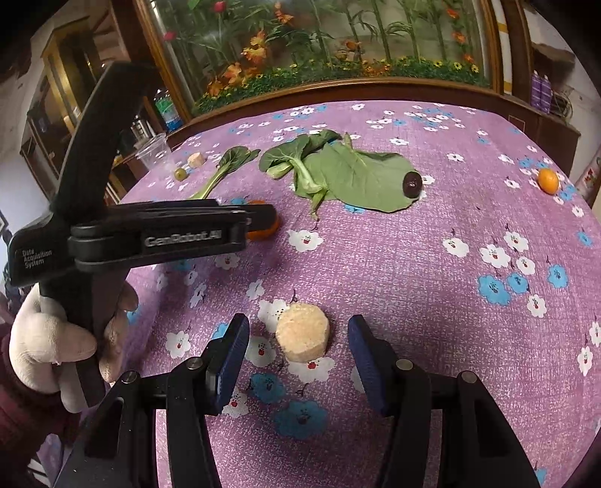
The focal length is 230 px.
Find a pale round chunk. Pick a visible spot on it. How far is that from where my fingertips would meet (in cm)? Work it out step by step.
Where the fingertips would meet: pixel (298, 322), depth ~ 12.9 cm
Pale round chunk: pixel (302, 332), depth ~ 11.3 cm
Forward = object depth - fingertip depth = 11.3 - 12.9 = -1.6 cm
Right of the fingertips ~ 0.2 cm
Down from the fingertips ~ 0.1 cm
Distance = sqrt(forward**2 + right**2 + down**2) = sqrt((-1.6)**2 + 0.2**2 + 0.1**2) = 1.6 cm
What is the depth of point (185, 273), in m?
0.19
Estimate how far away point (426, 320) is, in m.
0.11
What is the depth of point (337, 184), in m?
0.20
